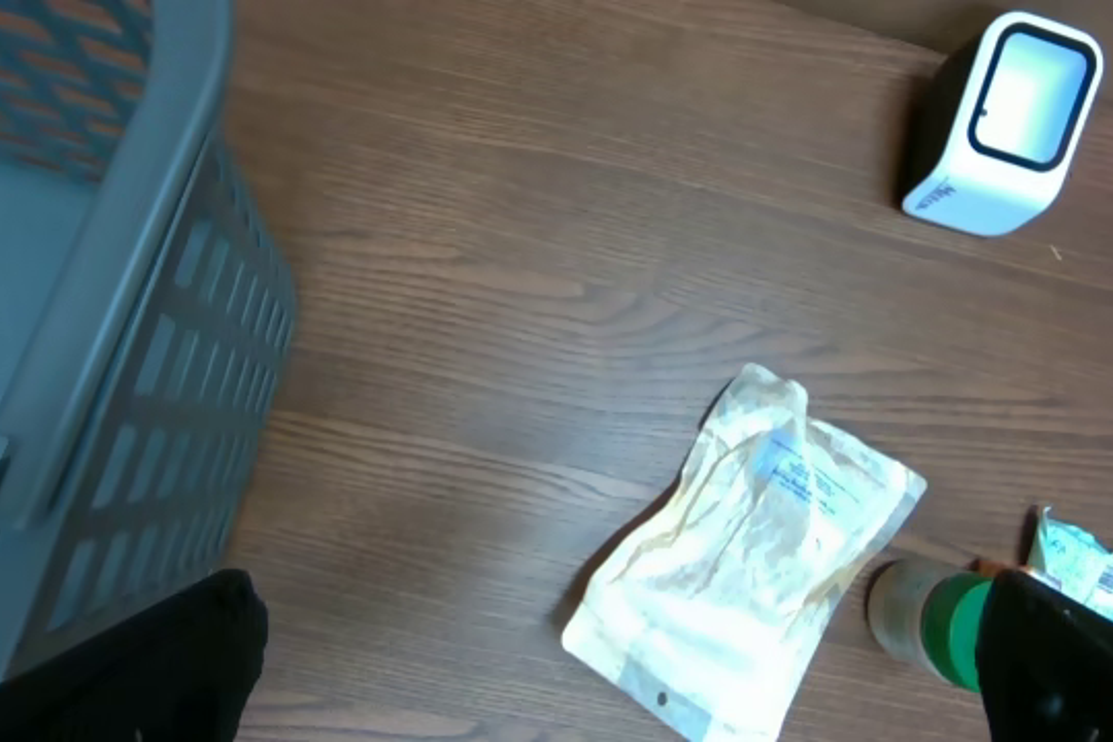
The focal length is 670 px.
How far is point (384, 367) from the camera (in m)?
0.43
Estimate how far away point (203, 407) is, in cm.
28.0
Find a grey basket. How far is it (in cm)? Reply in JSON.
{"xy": [114, 287], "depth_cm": 15.7}
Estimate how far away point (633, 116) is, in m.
0.48
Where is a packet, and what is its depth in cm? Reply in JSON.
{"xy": [718, 588], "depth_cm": 41.4}
